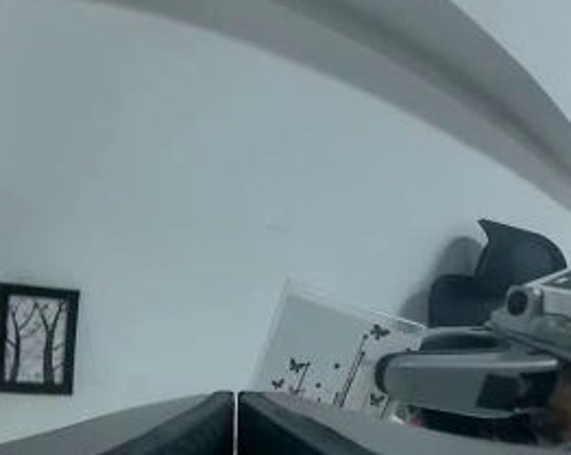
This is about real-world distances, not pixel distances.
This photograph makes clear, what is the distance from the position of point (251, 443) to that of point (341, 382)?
9.1 centimetres

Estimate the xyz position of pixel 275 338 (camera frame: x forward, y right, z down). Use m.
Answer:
(0.170, -0.004, 0.059)

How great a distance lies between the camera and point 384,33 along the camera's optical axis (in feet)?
2.059

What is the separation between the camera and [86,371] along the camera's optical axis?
15.91 inches

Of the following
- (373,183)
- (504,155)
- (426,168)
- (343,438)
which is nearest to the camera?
(343,438)

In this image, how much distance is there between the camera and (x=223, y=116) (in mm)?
484

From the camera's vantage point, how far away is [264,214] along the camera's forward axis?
0.532 m

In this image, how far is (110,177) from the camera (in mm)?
411

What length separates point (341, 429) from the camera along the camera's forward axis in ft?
0.259

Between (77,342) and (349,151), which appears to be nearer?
(77,342)

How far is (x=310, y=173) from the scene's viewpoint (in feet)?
1.864

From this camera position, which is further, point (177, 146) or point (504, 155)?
point (504, 155)

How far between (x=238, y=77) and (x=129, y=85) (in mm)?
170

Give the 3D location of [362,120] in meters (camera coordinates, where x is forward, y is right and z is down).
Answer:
(0.616, 0.150, -0.203)

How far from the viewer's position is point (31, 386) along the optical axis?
0.340m

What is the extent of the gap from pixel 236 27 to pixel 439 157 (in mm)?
526

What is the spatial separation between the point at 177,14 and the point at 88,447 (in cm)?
54.4

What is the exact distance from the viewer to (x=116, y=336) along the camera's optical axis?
42.7 centimetres

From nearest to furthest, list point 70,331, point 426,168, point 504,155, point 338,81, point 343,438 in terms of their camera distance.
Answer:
point 343,438 → point 70,331 → point 338,81 → point 426,168 → point 504,155

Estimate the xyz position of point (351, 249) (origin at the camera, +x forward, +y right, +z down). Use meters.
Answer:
(0.627, 0.127, 0.041)

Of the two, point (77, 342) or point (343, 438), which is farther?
point (77, 342)

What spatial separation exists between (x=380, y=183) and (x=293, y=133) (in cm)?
21.4

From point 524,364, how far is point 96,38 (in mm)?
566
